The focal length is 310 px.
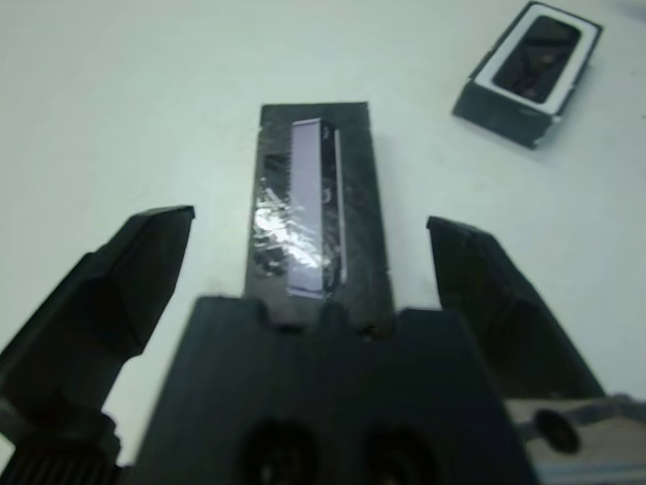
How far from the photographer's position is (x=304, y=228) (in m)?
0.123

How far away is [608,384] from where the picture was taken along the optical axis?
0.121 m

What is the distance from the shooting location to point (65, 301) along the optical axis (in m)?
0.059

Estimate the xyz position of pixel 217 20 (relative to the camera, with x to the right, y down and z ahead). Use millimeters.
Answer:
(-85, -181, 247)

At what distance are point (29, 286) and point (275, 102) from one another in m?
0.171

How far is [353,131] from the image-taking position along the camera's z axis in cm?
14.7

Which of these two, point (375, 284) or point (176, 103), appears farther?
point (176, 103)

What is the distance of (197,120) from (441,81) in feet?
0.528

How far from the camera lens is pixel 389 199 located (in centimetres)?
16.3

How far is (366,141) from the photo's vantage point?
144 millimetres

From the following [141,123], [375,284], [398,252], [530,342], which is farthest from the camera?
[141,123]

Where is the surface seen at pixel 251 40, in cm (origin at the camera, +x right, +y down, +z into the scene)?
(-5.5, -15.4, 23.2)

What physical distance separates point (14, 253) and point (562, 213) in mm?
284

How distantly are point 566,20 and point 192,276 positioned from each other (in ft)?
0.911

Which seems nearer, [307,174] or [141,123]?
[307,174]

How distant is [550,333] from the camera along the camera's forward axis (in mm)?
64

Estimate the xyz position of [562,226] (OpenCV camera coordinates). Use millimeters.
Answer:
(117, -8, 154)

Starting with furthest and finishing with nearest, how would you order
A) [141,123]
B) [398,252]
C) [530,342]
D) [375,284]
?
[141,123]
[398,252]
[375,284]
[530,342]

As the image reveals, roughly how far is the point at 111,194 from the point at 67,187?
3.0 centimetres

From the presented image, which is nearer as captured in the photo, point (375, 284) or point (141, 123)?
point (375, 284)

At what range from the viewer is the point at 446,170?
0.171m

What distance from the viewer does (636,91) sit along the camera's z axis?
0.198 metres

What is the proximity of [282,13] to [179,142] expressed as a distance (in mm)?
149
